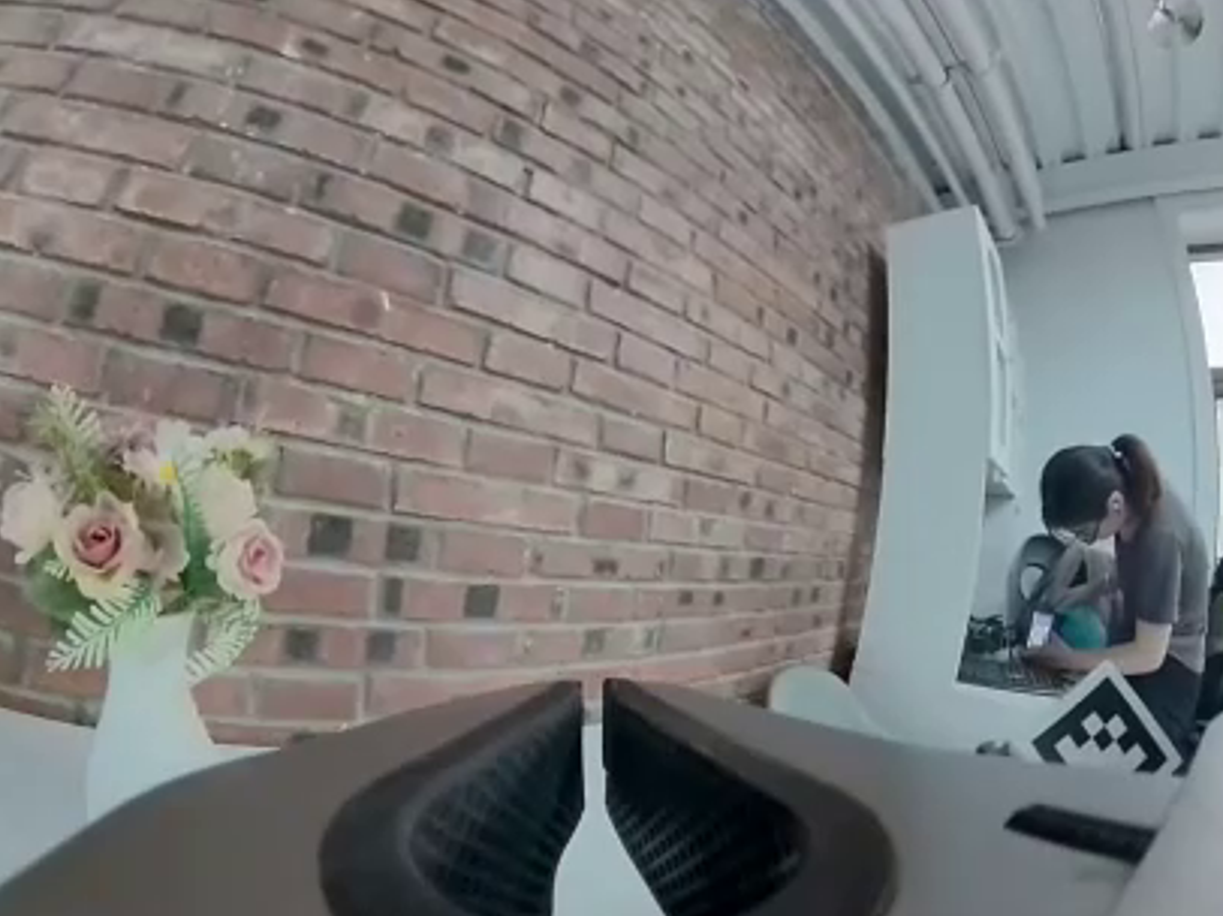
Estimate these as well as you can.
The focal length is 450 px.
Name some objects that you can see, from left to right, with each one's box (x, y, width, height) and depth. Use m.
- white chair: [768, 666, 124, 72]; 0.838 m
- white cabinet: [973, 214, 48, 283]; 0.998 m

